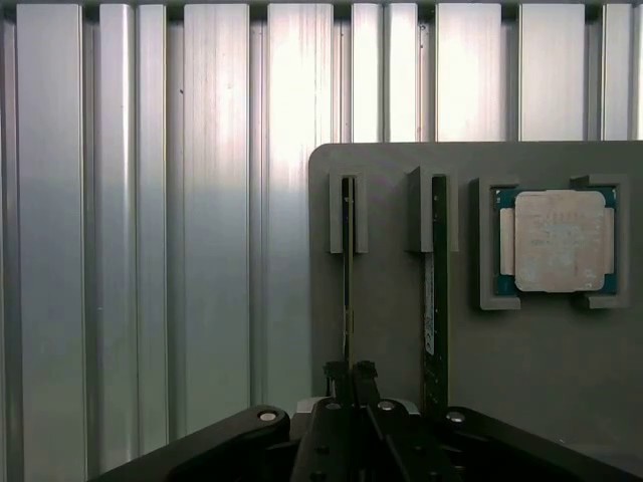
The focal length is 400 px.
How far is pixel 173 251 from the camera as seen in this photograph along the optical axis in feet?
0.620

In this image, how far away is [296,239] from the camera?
186mm

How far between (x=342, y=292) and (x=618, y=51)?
0.572 ft

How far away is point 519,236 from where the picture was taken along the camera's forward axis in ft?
0.545

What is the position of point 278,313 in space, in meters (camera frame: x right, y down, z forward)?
(-0.020, 0.032, 0.186)

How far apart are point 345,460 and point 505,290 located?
0.119 m

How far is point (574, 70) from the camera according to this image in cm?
18.6

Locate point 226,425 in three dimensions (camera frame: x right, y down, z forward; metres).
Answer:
(-0.023, 0.043, 0.095)

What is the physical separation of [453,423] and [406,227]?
0.098 meters

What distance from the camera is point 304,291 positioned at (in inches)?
7.31

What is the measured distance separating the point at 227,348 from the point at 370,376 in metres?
0.082

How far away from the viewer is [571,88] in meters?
0.186

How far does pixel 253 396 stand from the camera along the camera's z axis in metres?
0.189

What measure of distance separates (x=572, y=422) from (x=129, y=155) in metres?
0.242

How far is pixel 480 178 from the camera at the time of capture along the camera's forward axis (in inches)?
6.69

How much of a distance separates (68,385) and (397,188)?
183mm

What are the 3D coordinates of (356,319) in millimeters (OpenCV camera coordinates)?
(16, 34, 181)

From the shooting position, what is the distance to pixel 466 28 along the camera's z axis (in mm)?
186
